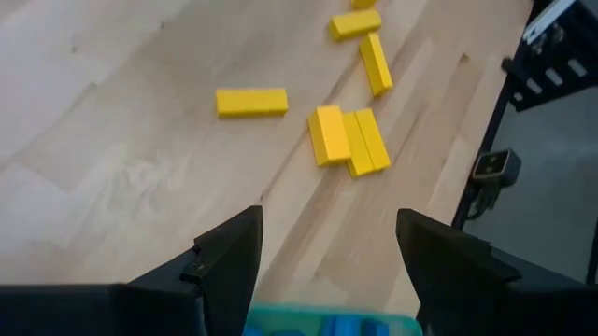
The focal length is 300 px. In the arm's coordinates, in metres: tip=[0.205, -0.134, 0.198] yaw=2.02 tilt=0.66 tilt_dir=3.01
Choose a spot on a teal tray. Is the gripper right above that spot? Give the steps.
Teal tray: pixel (273, 317)
Spot straight below the gripper: (231, 227)
Offset right in the picture ~ 0.042 m
Offset up in the picture ~ -0.087 m
Picture right, in the arm's axes = (cos(yaw), sin(yaw)) = (cos(2.02), sin(2.02)) = (-0.434, 0.901)
Picture up, in the arm's axes = (-sin(yaw), cos(yaw)) = (-0.901, -0.434)
Move = offset right * picture right + offset up * picture up = 0.042 * (-0.434, 0.901) + (-0.087) * (-0.901, -0.434) = (0.060, 0.076) m
Target = tip + move = (0.205, -0.134) + (0.060, 0.076) = (0.265, -0.058) m
Length of the move = sqrt(0.060**2 + 0.076**2) = 0.097 m
Lined up (within 0.02 m)? 0.097 >= 0.02, so no
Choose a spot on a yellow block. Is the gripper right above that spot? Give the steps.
Yellow block: pixel (258, 102)
Spot straight below the gripper: (231, 227)
Offset right in the picture ~ 0.020 m
Offset up in the picture ~ 0.130 m
Picture right, in the arm's axes = (cos(yaw), sin(yaw)) = (cos(2.02), sin(2.02)) = (-0.434, 0.901)
Picture up, in the arm's axes = (-sin(yaw), cos(yaw)) = (-0.901, -0.434)
Move = offset right * picture right + offset up * picture up = 0.020 * (-0.434, 0.901) + 0.130 * (-0.901, -0.434) = (-0.126, -0.038) m
Target = tip + move = (0.205, -0.134) + (-0.126, -0.038) = (0.079, -0.172) m
Length of the move = sqrt((-0.126)**2 + (-0.038)**2) = 0.132 m
Lined up (within 0.02 m)? 0.132 >= 0.02, so no
